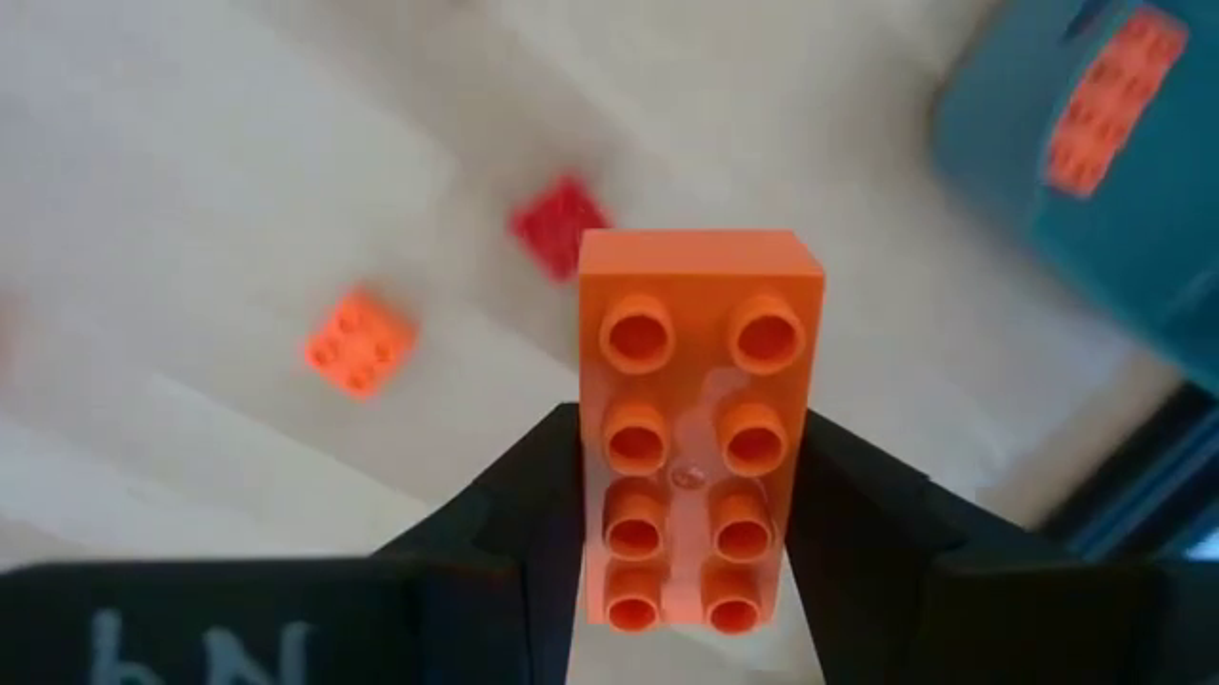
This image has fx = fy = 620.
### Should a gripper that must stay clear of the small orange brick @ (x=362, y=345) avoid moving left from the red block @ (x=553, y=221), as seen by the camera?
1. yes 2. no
1. yes

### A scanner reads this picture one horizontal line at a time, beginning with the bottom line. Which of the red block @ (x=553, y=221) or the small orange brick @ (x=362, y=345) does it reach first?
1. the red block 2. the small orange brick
2. the small orange brick

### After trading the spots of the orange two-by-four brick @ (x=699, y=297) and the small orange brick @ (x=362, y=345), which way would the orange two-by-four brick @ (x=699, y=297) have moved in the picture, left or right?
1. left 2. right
1. left

